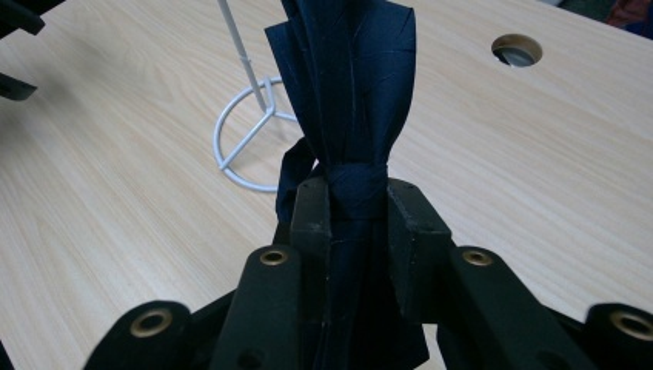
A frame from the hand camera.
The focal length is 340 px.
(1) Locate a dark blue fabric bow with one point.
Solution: (347,108)
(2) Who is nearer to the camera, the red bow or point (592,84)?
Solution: no red bow in this image
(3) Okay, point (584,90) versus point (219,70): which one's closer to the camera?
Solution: point (584,90)
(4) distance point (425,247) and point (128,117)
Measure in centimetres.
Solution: 38.3
